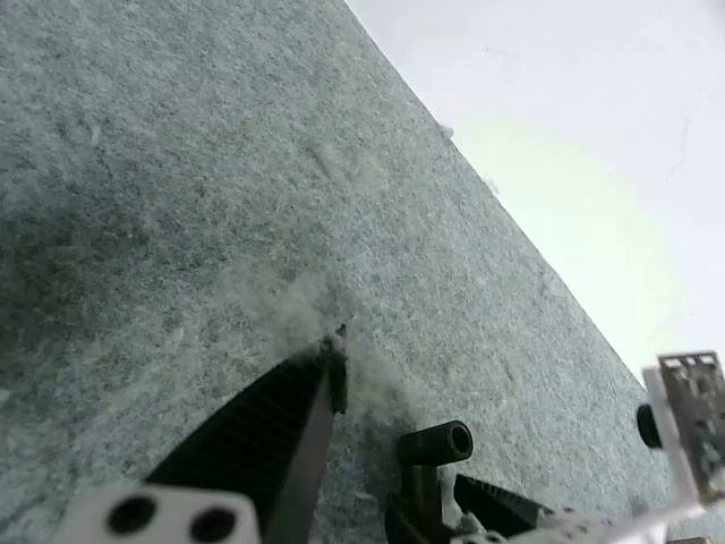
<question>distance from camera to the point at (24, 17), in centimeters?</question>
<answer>20.4 cm</answer>
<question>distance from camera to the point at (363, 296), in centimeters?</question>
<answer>27.3 cm</answer>
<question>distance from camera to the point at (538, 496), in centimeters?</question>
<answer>30.3 cm</answer>
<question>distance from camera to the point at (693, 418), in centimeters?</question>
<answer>16.2 cm</answer>
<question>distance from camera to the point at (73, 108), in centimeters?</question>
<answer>20.2 cm</answer>
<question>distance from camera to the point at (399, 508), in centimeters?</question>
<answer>21.2 cm</answer>
